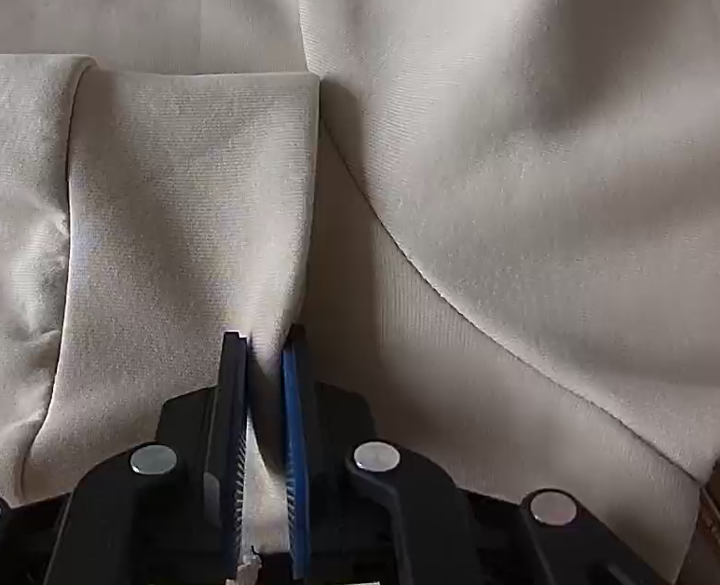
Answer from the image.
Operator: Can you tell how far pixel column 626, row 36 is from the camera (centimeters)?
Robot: I'd say 13.2 cm.
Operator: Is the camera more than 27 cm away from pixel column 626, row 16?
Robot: Nope.
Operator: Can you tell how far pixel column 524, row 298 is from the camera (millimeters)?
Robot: Looks like 120 mm.
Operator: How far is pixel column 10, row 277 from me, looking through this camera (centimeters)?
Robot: The depth is 12.4 cm.
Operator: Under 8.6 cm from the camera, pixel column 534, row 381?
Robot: Nope.
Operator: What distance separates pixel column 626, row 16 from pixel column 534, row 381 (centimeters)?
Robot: Somewhere around 9.9 cm.
